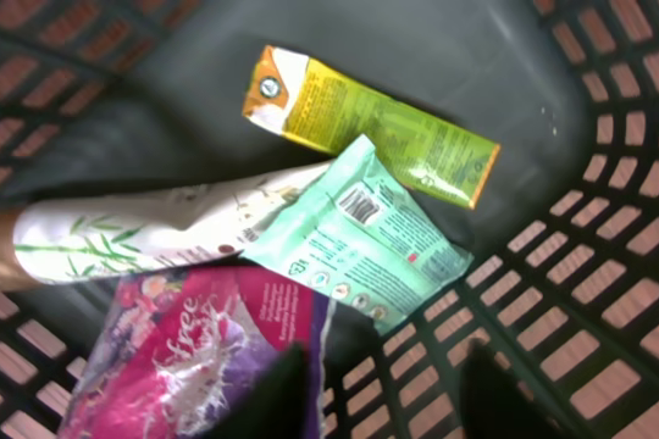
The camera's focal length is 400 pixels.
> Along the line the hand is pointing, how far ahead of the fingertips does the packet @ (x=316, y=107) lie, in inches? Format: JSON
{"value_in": 6.5}
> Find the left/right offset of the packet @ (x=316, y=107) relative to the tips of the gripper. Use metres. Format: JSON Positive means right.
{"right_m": -0.036}
